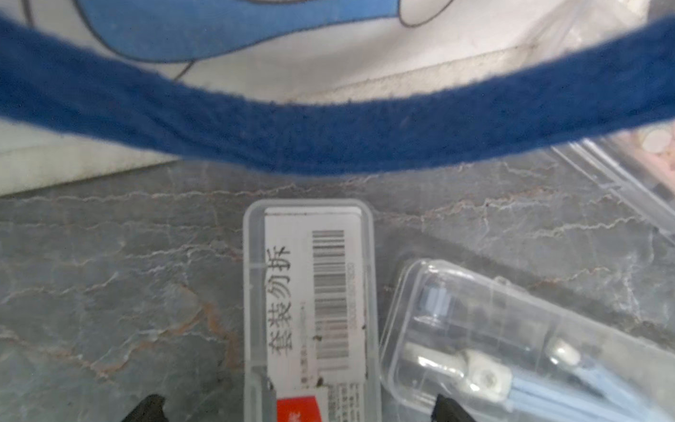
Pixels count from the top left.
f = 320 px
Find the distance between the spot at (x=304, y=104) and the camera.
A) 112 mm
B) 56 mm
A) 112 mm
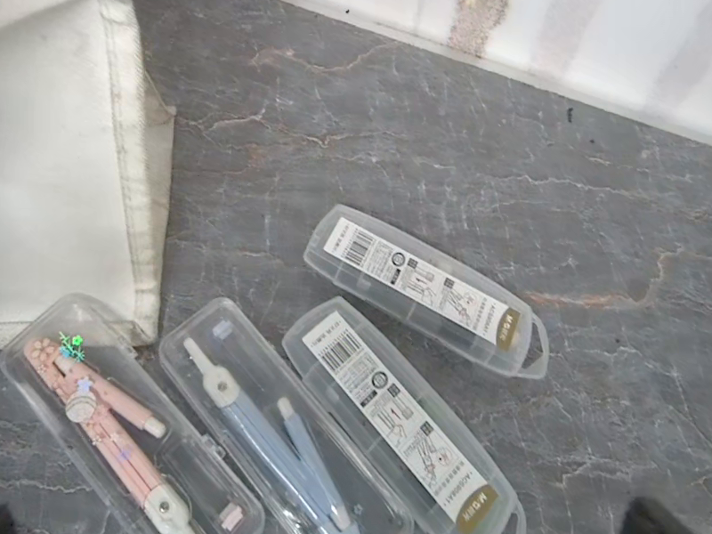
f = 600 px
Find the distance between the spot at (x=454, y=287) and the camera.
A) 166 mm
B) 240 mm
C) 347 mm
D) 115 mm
C) 347 mm
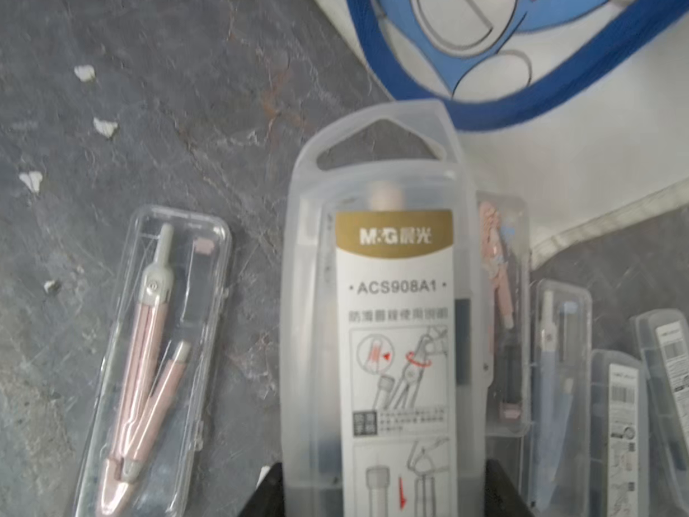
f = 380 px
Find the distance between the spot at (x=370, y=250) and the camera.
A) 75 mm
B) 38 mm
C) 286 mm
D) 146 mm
A) 75 mm
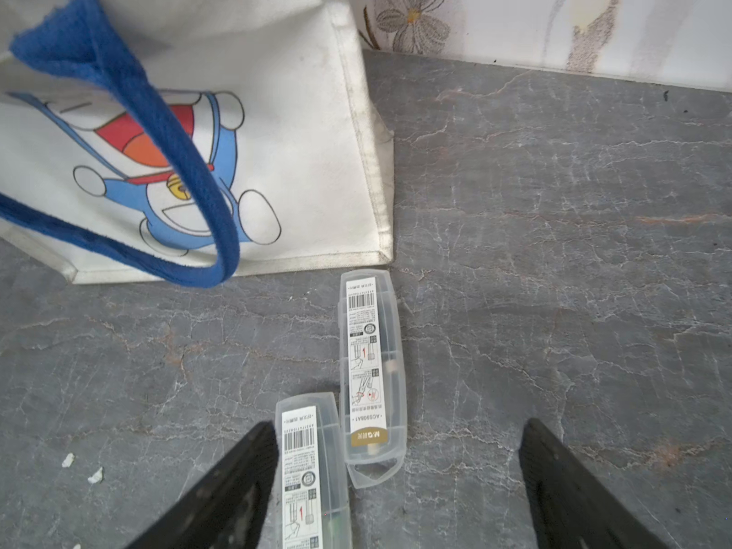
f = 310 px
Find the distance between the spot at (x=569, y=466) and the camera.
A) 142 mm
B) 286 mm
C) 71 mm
C) 71 mm
